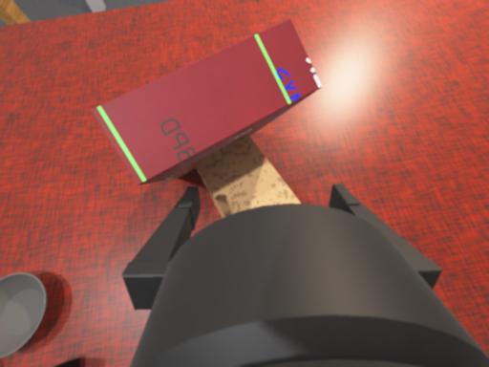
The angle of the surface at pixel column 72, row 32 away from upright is 90 degrees.
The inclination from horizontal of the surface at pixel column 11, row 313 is 0 degrees.
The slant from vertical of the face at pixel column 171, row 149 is 61 degrees.
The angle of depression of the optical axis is 66 degrees.
